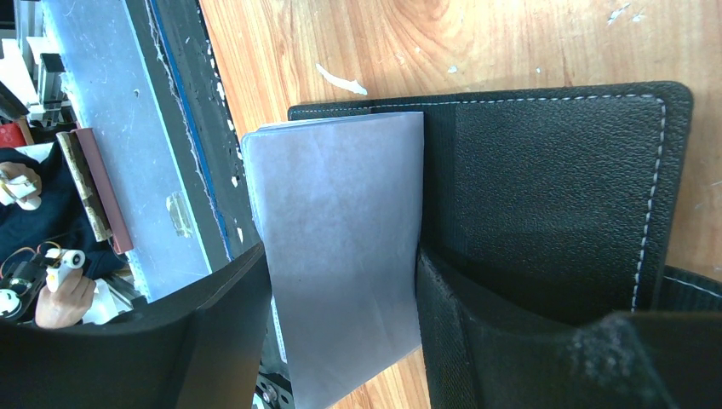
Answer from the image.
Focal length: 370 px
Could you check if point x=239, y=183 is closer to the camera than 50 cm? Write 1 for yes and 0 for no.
1
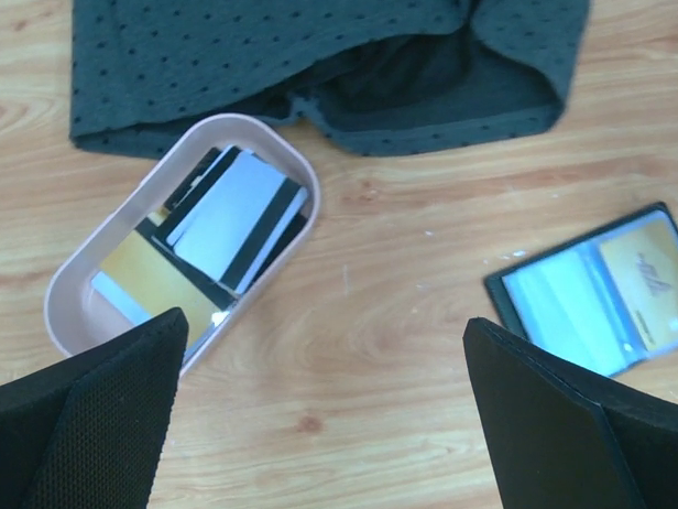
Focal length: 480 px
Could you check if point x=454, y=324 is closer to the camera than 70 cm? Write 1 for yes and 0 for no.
1
